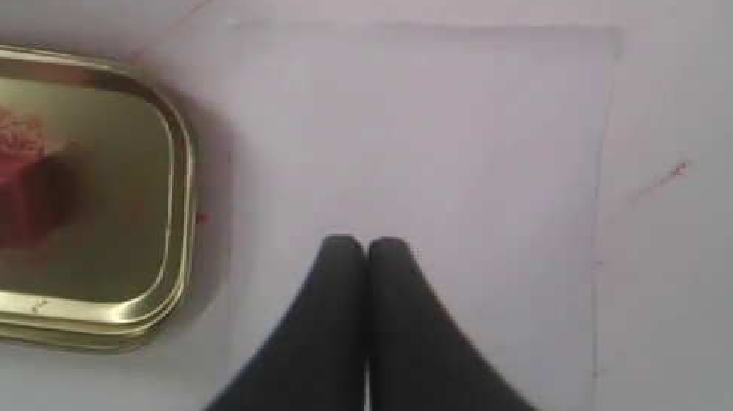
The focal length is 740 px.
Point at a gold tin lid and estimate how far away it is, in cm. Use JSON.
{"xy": [86, 275], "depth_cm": 21.6}
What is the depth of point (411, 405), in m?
0.076
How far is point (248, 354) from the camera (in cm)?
21.8
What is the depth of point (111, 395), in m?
0.222
